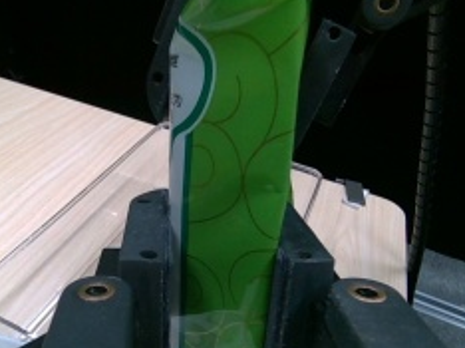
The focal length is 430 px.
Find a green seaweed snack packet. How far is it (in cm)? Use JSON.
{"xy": [241, 28], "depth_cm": 6.9}
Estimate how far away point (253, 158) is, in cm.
7.7
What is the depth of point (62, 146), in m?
0.503
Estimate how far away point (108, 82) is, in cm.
120.3
